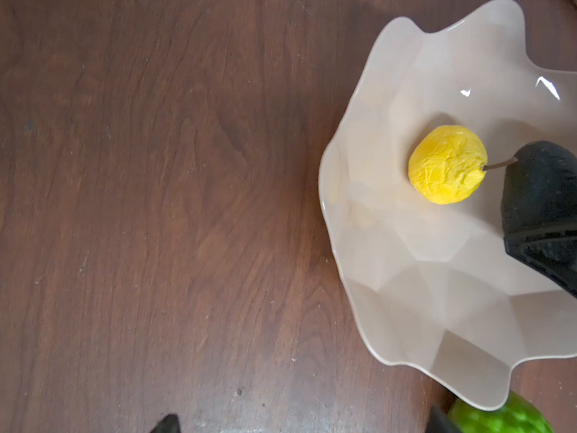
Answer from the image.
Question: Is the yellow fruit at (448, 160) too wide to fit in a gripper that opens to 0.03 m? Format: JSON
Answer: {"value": true}

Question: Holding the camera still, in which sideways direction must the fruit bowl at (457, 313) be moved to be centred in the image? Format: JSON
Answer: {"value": "left"}

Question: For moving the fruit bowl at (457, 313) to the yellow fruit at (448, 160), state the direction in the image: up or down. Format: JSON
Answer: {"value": "up"}

